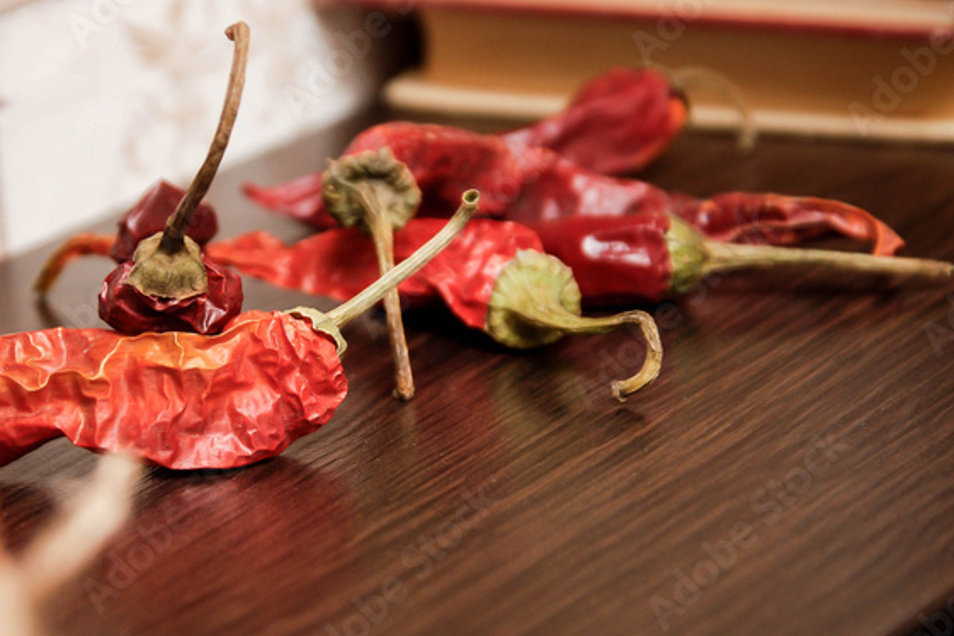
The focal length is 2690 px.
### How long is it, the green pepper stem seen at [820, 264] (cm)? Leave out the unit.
4.6

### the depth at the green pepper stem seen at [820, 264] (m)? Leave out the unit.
0.511

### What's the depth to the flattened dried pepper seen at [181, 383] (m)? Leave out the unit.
0.451

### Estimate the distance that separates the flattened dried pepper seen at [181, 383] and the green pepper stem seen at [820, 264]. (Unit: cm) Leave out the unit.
13.5

